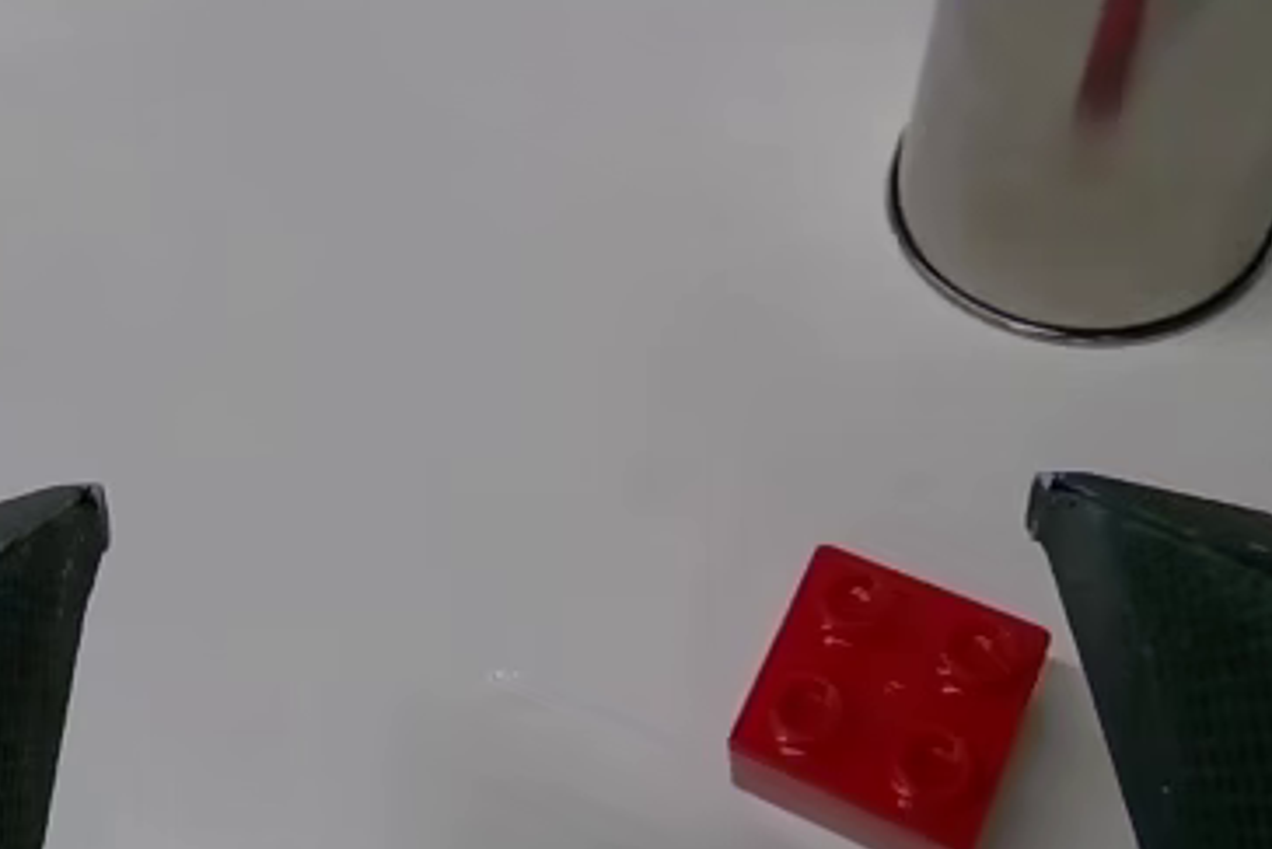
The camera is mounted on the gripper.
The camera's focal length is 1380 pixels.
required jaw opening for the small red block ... 3 cm.
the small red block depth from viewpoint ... 17 cm.
